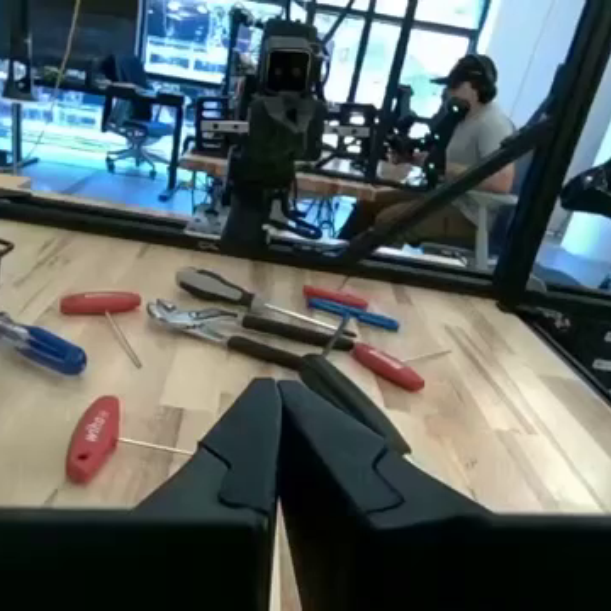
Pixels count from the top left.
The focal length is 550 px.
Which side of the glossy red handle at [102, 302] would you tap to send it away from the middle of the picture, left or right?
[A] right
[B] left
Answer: [A]
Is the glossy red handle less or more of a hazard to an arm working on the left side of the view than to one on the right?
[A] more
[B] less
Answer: [A]
